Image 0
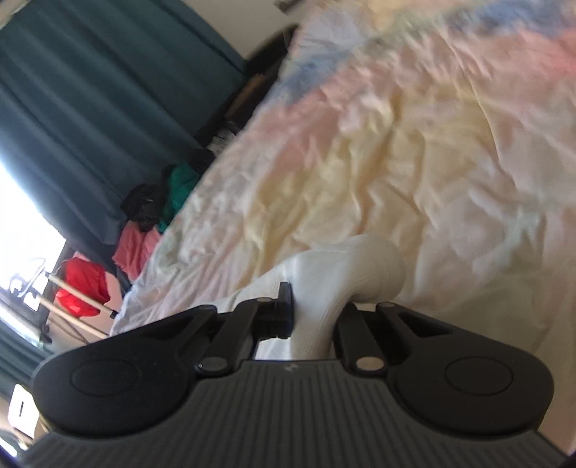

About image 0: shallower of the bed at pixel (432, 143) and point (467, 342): Point (467, 342).
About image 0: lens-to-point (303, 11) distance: 105.6 cm.
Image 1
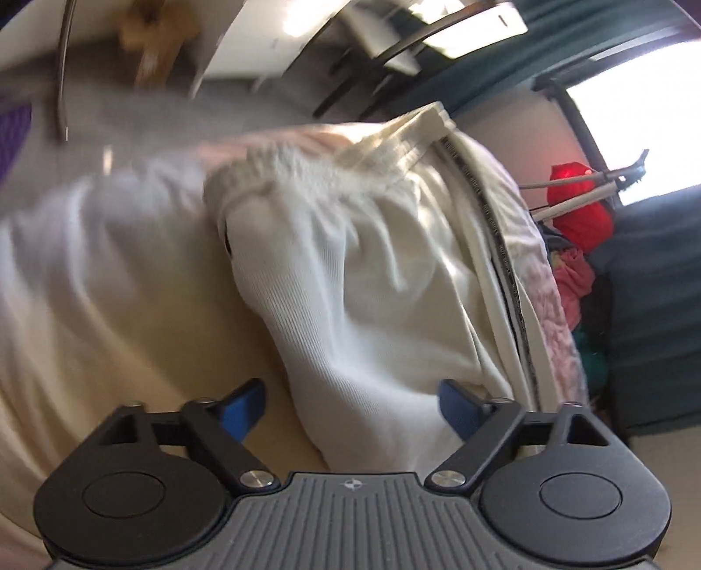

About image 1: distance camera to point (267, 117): 110.3 cm.
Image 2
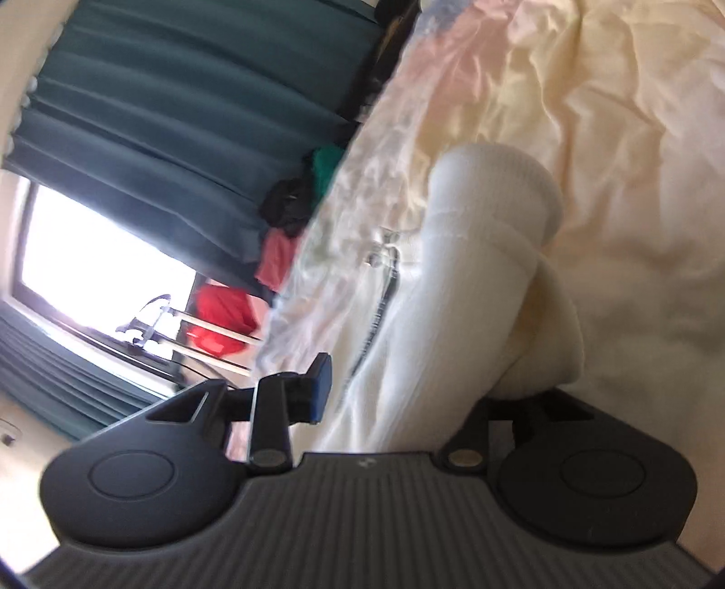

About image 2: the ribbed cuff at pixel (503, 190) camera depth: 7.3 cm.
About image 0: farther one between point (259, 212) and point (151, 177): Point (151, 177).
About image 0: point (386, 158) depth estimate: 28.1 cm.
